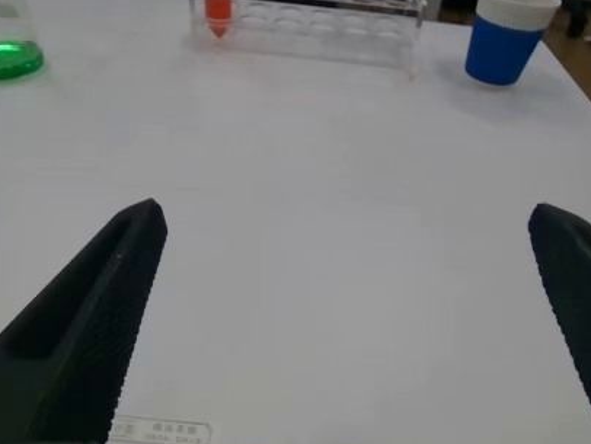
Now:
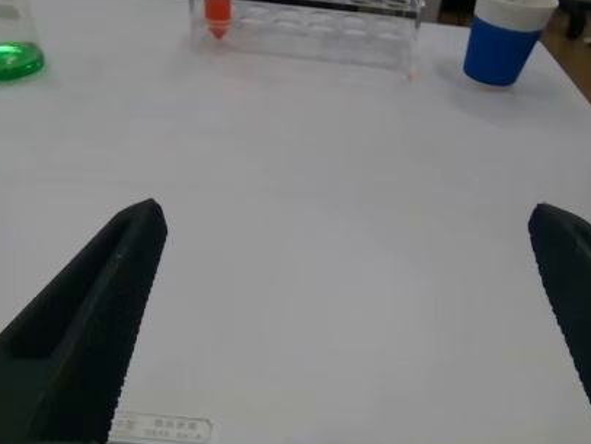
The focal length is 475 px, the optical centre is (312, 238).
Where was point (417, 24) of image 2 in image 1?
[418, 22]
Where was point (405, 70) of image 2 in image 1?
[406, 69]
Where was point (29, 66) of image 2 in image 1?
[29, 64]
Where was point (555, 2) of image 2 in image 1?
[557, 1]
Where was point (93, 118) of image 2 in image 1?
[93, 118]
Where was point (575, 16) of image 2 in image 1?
[577, 15]
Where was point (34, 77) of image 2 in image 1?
[33, 76]
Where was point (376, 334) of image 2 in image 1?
[377, 336]
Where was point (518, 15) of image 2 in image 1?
[521, 14]
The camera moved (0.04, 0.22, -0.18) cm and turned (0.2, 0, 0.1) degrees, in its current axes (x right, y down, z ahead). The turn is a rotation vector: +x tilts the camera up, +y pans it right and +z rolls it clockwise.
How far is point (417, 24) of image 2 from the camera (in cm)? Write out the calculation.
Same point in image 1: (418, 22)
Lens distortion: small
Without the rotation = (418, 22) rotated by (-0.2, 0, -0.1) degrees = (417, 24)
Parallax in x = 417 - 417 = 0 px, too small to triangulate
Depth by eye ≈ 49.6 cm
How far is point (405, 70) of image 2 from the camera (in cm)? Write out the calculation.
Same point in image 1: (406, 69)
Lens distortion: small
Without the rotation = (406, 69) rotated by (-0.2, 0, -0.1) degrees = (406, 71)
Parallax in x = 406 - 405 = 1 px, too small to triangulate
Depth by eye ≈ 51.8 cm
